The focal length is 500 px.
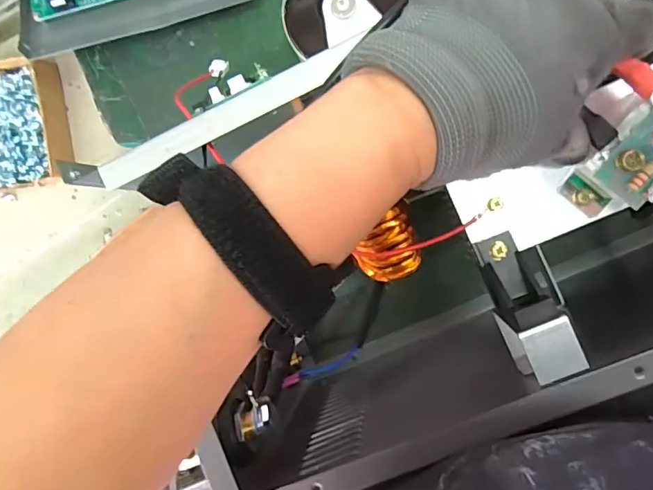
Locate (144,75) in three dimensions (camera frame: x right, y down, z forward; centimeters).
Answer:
(-18.3, -17.2, 49.5)

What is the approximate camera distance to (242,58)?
1.591ft

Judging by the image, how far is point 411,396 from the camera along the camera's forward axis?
1.177 feet

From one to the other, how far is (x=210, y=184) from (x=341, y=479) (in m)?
0.175

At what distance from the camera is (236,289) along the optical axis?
0.521 ft

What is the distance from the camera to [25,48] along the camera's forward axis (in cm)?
47.3

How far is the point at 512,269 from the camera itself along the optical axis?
0.269 m

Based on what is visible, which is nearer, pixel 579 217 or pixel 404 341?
pixel 579 217

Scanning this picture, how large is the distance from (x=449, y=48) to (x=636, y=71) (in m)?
0.124

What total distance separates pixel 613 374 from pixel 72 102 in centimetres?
62.1

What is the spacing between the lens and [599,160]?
251 mm

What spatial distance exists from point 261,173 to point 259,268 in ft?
0.107

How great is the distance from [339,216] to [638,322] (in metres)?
0.418

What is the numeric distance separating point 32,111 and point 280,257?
547 millimetres

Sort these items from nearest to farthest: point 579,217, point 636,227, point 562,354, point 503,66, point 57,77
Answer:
point 503,66 < point 562,354 < point 579,217 < point 636,227 < point 57,77

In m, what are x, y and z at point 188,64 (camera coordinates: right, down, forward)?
(-0.136, -0.179, 0.484)

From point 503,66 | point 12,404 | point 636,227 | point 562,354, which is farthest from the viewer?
point 636,227

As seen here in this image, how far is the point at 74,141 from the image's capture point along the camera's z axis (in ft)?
1.969

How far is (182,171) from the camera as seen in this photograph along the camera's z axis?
183 mm

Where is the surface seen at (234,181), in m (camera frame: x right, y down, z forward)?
(-0.031, -0.022, 0.167)

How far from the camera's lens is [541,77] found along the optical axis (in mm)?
184
